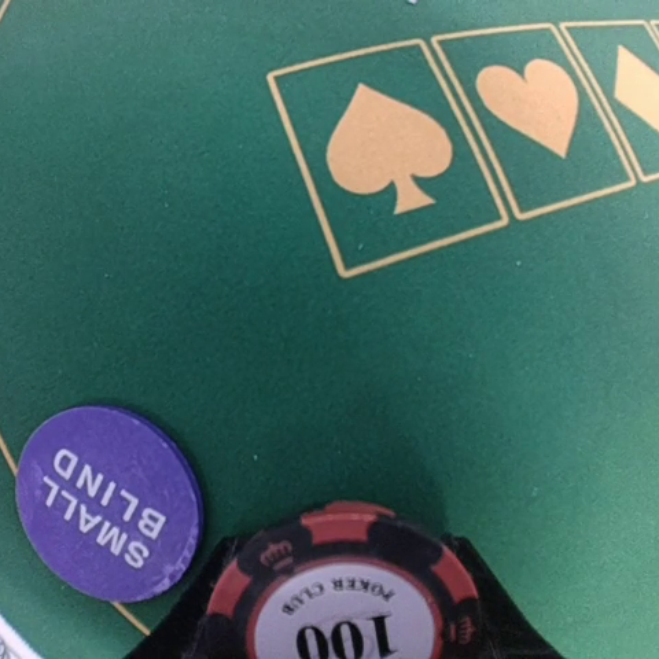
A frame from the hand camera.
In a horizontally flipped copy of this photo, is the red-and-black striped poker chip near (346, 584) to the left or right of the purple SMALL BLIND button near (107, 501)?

Left

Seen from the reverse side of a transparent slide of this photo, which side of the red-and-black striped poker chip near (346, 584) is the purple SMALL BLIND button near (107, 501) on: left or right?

Right

